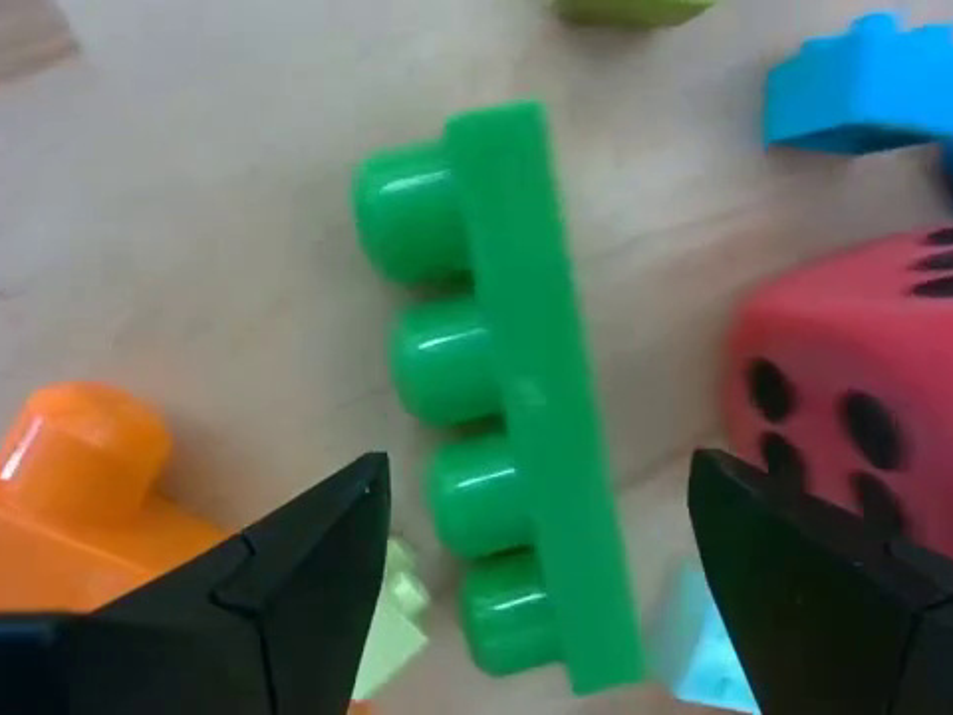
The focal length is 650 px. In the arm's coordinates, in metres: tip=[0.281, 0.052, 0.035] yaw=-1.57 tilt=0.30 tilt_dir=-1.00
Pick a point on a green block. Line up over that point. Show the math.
Green block: pixel (505, 398)
Going straight down, the gripper lands at: (516, 444)
Error right in the image ≈ -0.002 m
Error up in the image ≈ 0.010 m
Image right, in the arm's axes = (cos(yaw), sin(yaw)) = (cos(-1.57), sin(-1.57)) = (0.001, -1.000)
Image up, in the arm's axes = (-sin(yaw), cos(yaw)) = (1.000, 0.001)
Move = error right · image right + error up · image up = -0.002 · (0.001, -1.000) + 0.010 · (1.000, 0.001) = (0.010, 0.002) m
Goal = tip + move = (0.281, 0.052) + (0.010, 0.002) = (0.291, 0.054) m
Length of the move = √(0.010² + 0.002²) = 0.010 m
Lined up before the move (within 0.02 m)? 0.010 < 0.02, so yes
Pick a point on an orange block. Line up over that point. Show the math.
Orange block: pixel (36, 495)
Going straight down, the gripper lands at: (516, 444)
Error right in the image ≈ -0.087 m
Error up in the image ≈ -0.004 m
Image right, in the arm's axes = (cos(yaw), sin(yaw)) = (cos(-1.57), sin(-1.57)) = (0.001, -1.000)
Image up, in the arm's axes = (-sin(yaw), cos(yaw)) = (1.000, 0.001)
Move = error right · image right + error up · image up = -0.087 · (0.001, -1.000) + (-0.004) · (1.000, 0.001) = (-0.004, 0.087) m
Goal = tip + move = (0.281, 0.052) + (-0.004, 0.087) = (0.277, 0.139) m
Length of the move = √((-0.004)² + 0.087²) = 0.087 m
Lined up before the move (within 0.02 m)? 0.087 ≥ 0.02, so no
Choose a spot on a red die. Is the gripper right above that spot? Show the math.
Red die: pixel (928, 398)
Going straight down, the gripper lands at: (516, 444)
Error right in the image ≈ 0.063 m
Error up in the image ≈ 0.013 m
Image right, in the arm's axes = (cos(yaw), sin(yaw)) = (cos(-1.57), sin(-1.57)) = (0.001, -1.000)
Image up, in the arm's axes = (-sin(yaw), cos(yaw)) = (1.000, 0.001)
Move = error right · image right + error up · image up = 0.063 · (0.001, -1.000) + 0.013 · (1.000, 0.001) = (0.013, -0.063) m
Goal = tip + move = (0.281, 0.052) + (0.013, -0.063) = (0.294, -0.011) m
Length of the move = √(0.013² + (-0.063)²) = 0.064 m
Lined up (within 0.02 m)? 0.064 ≥ 0.02, so no
